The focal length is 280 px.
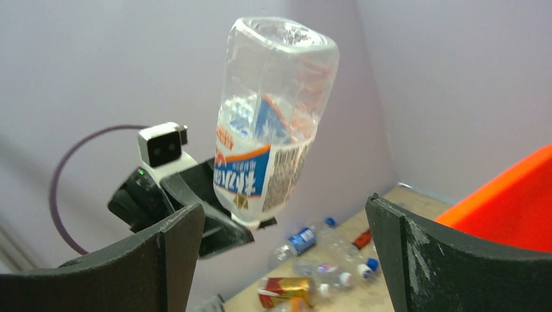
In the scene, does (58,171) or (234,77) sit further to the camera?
(58,171)

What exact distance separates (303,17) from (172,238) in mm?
746

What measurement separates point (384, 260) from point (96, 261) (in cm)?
10.3

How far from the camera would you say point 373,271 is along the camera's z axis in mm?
707

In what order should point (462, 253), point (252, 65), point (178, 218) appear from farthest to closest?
point (252, 65) > point (178, 218) > point (462, 253)

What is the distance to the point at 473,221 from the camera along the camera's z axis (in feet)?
1.107

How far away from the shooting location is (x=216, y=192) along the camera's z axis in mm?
255

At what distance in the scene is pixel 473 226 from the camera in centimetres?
33.8

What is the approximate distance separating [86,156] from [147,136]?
1.328 ft

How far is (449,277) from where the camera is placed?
0.075 meters

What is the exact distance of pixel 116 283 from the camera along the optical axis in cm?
7.4

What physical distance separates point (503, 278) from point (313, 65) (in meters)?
0.147

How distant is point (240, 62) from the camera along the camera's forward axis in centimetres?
17.5

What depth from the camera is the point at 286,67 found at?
0.170 m

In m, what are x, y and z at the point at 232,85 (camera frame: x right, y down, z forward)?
(-0.032, -0.049, 0.186)

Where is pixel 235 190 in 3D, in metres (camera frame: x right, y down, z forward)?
(-0.037, 0.025, 0.232)

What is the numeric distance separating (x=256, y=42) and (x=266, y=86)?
2.6 cm

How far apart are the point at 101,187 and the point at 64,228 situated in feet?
0.413

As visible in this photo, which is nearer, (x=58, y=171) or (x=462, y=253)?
(x=462, y=253)

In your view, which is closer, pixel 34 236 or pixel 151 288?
pixel 151 288

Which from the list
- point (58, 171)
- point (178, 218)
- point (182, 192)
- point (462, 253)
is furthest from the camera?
point (58, 171)

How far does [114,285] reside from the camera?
0.073 m

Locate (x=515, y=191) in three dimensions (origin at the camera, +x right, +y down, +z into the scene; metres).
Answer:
(0.298, 0.040, 0.354)
